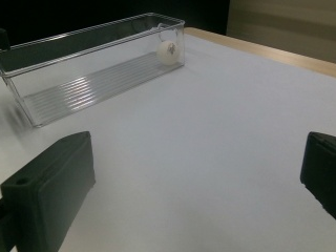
the bin at (85, 63) actual length: 248 millimetres.
sensor-to-bin at (85, 63) distance: 281 millimetres.
the ball at (167, 52) distance from viewpoint: 358 millimetres.
